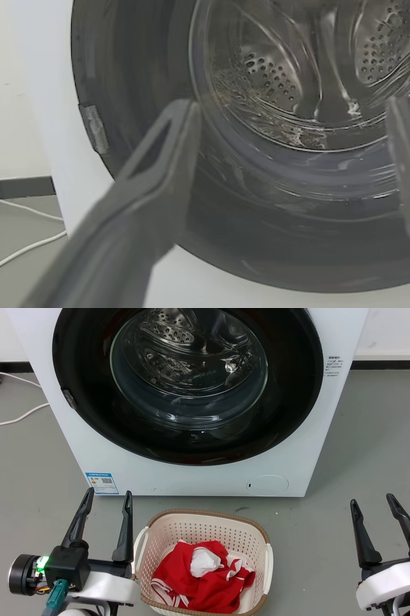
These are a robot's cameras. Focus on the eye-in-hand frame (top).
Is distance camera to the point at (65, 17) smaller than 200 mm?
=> no
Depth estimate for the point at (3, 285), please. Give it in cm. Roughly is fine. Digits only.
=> 102
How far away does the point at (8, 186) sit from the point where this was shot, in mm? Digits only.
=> 1286
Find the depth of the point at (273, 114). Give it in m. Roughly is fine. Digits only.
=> 0.52
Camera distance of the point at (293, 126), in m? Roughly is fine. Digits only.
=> 0.52
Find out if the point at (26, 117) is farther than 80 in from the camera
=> no
